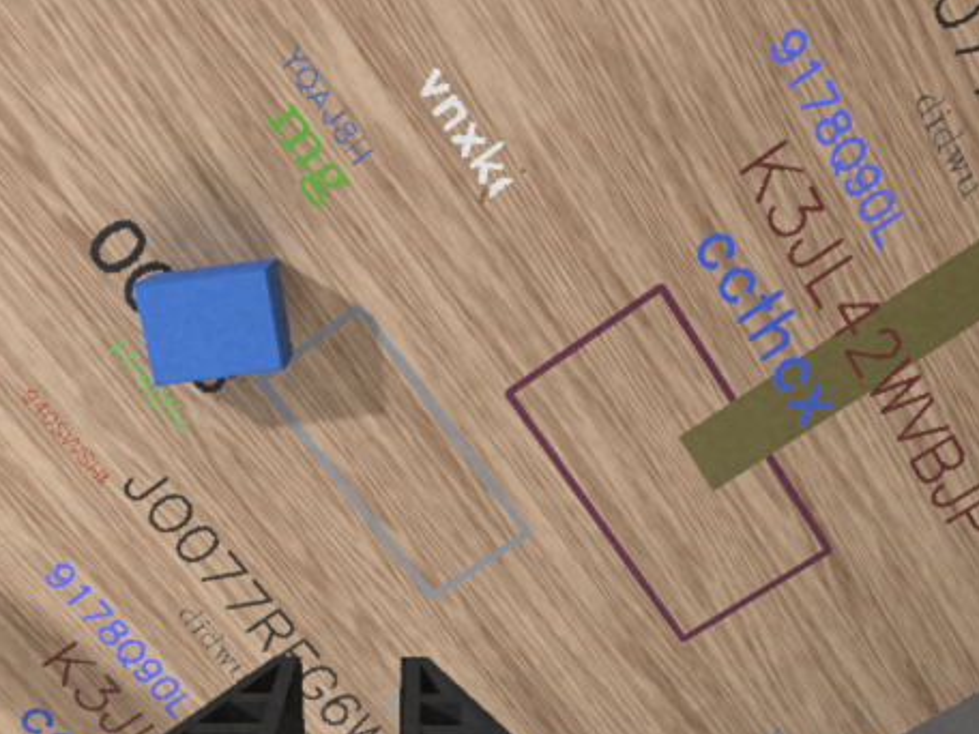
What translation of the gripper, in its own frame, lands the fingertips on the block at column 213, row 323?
Go 68 millimeters to the left, 17 millimeters up and 240 millimeters forward.
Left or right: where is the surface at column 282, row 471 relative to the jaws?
Left, as far as I can tell.
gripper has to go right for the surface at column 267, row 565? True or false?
False.
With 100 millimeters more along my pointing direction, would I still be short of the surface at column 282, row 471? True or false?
True.
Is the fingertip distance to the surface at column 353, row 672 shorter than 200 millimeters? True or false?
False.
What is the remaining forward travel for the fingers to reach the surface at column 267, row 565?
Roughly 273 millimeters ahead of the tips.
